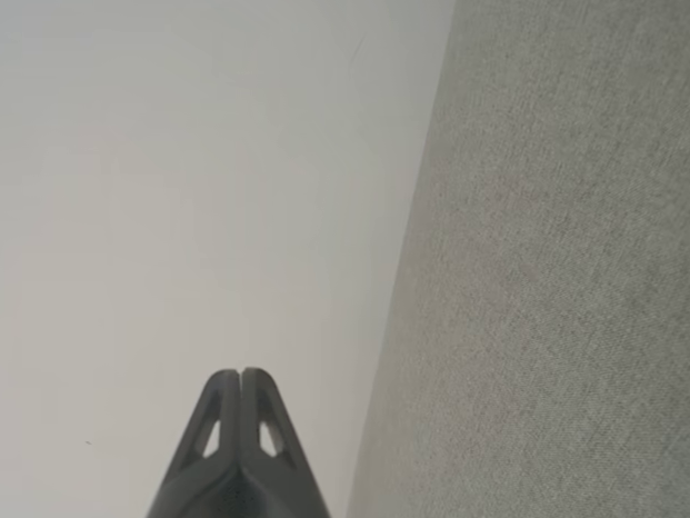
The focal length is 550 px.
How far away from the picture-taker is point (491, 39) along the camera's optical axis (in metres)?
0.29

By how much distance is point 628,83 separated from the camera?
192 mm

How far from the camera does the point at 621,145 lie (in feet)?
0.64

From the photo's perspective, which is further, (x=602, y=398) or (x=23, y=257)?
(x=23, y=257)

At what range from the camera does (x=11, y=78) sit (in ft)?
1.43

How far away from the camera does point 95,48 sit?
0.45 meters

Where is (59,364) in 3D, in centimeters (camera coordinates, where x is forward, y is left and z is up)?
(52.6, 29.7, -11.0)

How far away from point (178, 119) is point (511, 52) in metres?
0.31

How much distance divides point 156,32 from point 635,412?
44.5 centimetres

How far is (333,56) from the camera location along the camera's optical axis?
19.89 inches

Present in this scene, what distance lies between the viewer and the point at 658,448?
0.17m

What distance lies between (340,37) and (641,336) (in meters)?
0.40

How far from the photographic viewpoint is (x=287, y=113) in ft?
1.67

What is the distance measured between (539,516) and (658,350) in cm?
9.3

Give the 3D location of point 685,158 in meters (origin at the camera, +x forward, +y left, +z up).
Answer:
(0.170, -0.092, 0.027)

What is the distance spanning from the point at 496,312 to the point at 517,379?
0.108 ft

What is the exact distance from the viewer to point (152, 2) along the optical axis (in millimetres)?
453

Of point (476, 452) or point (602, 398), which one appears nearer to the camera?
point (602, 398)

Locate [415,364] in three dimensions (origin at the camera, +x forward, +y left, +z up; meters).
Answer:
(0.371, -0.045, -0.069)

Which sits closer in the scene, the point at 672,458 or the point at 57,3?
the point at 672,458

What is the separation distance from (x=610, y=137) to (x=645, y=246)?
0.131ft

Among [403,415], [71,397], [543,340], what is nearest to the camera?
[543,340]

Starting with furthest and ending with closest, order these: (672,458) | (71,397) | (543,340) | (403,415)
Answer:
(71,397)
(403,415)
(543,340)
(672,458)
